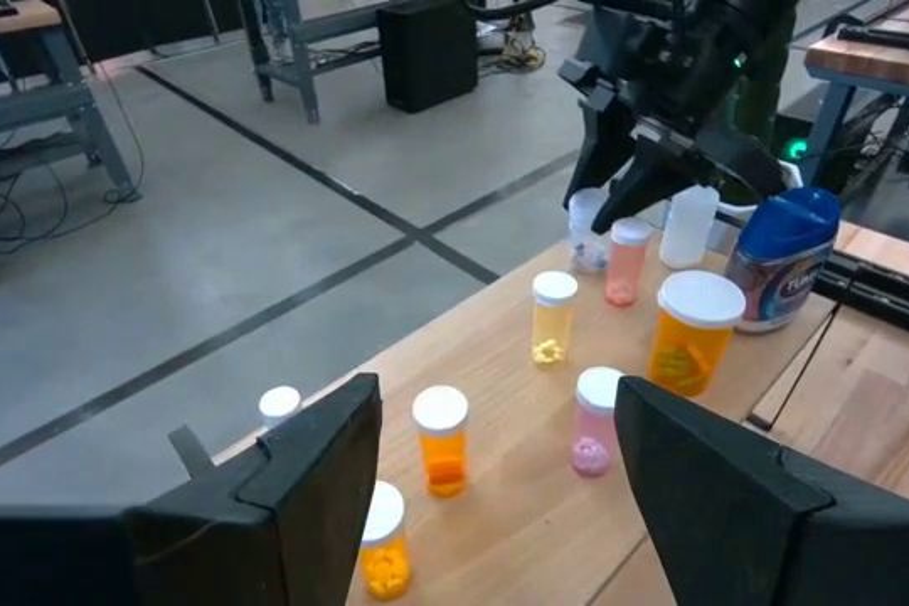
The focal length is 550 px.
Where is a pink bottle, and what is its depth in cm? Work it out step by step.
Location: (630, 234)
Edges: (613, 306), (634, 217)
Size in pixels = √((634 - 613)² + (306 - 217)²) = 91 px
Physical size ≈ 6.7 cm
Depth = focal length × physical size / size in pixels = 550 × 6.7 / 91 = 40.5 cm
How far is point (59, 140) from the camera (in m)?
2.633
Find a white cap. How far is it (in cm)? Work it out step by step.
Location: (701, 297)
Edges: (659, 299), (744, 299)
Size in pixels = 744 - 659 = 85 px
Physical size ≈ 4.6 cm
Depth = focal length × physical size / size in pixels = 550 × 4.6 / 85 = 29.8 cm
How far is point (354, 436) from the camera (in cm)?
8.5
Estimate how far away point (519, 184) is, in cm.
263.1
